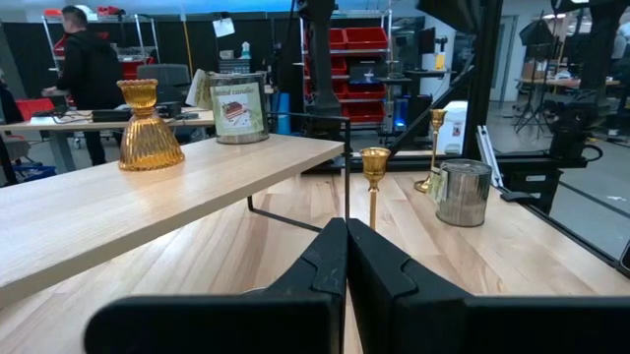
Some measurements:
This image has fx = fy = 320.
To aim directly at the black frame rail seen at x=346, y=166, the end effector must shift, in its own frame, down.
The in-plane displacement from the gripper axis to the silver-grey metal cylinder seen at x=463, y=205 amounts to 216 millimetres to the right and 151 millimetres down.
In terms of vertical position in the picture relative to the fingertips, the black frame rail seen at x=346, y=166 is further up.
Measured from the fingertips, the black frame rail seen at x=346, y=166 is 342 millimetres away.
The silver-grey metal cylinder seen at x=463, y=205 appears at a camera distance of 496 millimetres.
